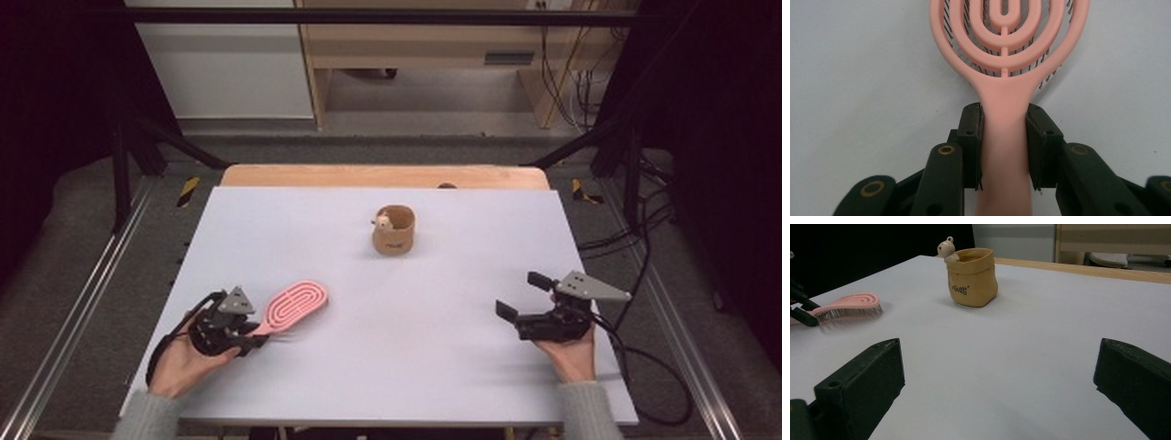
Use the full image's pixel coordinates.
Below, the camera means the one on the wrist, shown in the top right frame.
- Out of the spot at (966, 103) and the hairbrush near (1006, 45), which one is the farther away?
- the spot at (966, 103)
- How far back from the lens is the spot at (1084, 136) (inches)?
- 4.3 in
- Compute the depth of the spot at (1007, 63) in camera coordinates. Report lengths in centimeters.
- 7.7 cm
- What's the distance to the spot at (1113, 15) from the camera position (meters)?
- 0.125 m
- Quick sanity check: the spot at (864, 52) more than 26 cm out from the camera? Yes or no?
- no
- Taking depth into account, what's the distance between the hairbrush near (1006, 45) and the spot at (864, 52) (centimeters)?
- 9.8 cm
